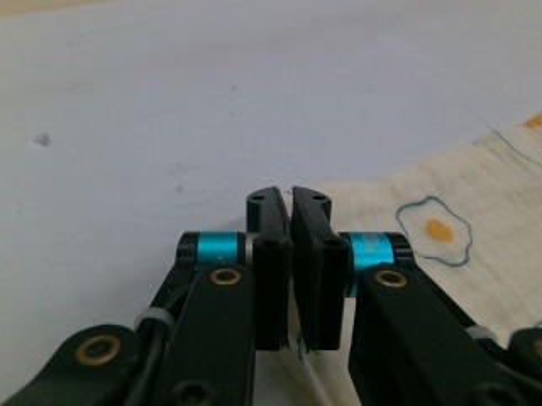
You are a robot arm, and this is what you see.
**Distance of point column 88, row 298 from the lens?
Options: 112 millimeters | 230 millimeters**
112 millimeters

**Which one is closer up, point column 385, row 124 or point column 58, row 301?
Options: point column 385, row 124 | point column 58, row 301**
point column 58, row 301

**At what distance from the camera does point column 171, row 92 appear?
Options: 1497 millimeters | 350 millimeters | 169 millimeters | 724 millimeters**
169 millimeters

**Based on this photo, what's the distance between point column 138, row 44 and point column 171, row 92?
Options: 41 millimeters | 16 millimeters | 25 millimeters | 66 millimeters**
41 millimeters

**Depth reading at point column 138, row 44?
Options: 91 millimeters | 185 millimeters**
185 millimeters

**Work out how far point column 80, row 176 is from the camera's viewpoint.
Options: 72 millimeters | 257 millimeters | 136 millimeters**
136 millimeters

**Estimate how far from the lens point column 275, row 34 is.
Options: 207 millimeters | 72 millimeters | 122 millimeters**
207 millimeters

